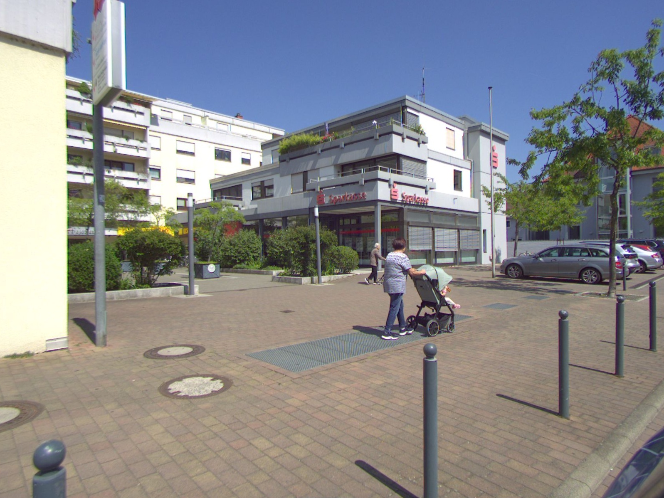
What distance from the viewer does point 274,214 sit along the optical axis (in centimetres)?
2647

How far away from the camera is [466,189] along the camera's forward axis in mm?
28421

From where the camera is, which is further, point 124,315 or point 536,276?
point 536,276

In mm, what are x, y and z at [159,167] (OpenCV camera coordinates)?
(-16104, -7334, 38090)

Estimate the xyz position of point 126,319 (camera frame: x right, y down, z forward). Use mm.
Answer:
(-3959, 1297, 7868)

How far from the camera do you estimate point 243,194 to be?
32.6 meters

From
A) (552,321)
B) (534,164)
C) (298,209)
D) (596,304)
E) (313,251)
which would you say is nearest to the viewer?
(552,321)

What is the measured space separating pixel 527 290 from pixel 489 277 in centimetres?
399

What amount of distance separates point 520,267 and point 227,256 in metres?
16.8

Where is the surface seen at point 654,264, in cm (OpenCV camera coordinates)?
(1613, 73, 2112)

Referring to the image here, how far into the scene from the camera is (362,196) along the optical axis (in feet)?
69.8

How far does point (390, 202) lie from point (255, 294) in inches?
439

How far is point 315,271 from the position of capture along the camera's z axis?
1740 centimetres

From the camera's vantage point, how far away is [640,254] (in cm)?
1762

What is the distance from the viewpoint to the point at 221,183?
34.8 metres

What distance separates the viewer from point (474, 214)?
92.3ft

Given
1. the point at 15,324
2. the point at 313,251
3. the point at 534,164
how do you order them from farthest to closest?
the point at 313,251 → the point at 534,164 → the point at 15,324

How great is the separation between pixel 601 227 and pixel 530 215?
18884 millimetres

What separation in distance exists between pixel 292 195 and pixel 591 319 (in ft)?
62.5

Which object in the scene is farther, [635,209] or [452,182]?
[635,209]

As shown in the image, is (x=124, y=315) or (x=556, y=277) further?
(x=556, y=277)

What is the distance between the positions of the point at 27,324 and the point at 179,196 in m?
36.4

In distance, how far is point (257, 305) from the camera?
957 centimetres
